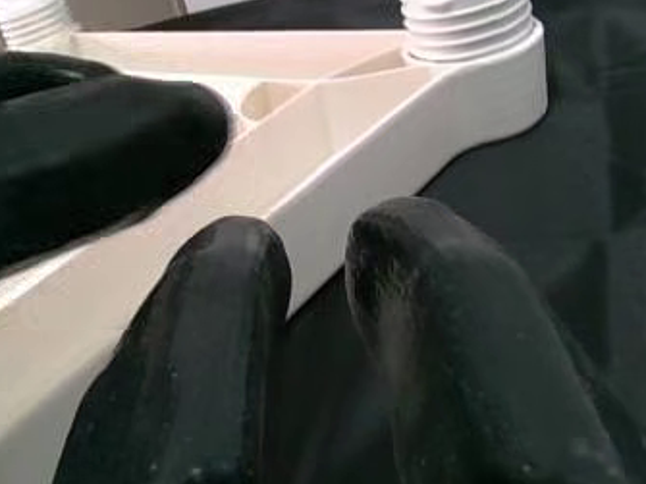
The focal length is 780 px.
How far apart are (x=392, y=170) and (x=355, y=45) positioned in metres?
0.095

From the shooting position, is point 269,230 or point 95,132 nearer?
point 269,230

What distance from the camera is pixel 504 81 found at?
0.969 feet

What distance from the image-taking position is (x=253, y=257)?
0.260 feet

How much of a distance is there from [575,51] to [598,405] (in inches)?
12.33

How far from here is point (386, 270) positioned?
3.44 inches

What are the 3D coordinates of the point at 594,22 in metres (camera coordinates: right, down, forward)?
(0.128, -0.104, 0.373)

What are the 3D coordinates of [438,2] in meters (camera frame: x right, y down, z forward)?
(0.043, -0.090, 0.292)

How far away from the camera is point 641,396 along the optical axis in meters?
0.183

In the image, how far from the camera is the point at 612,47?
1.116 feet

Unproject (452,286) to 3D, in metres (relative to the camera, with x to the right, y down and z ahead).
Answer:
(0.012, 0.004, 0.074)

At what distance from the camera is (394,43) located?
33.2 cm

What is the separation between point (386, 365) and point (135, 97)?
73 mm

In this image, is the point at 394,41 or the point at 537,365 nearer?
the point at 537,365

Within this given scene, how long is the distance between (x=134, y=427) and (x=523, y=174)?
0.768ft

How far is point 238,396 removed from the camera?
6.3 cm

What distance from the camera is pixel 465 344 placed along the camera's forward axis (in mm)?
69

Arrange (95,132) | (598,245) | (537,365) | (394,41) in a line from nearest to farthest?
(537,365), (95,132), (598,245), (394,41)

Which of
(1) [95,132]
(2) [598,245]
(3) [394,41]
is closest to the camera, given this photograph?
(1) [95,132]

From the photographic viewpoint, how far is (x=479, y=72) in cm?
29.5

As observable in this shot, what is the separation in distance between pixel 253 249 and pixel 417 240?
0.017 metres

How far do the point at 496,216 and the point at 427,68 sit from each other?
7.3cm

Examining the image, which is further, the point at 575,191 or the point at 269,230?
the point at 575,191
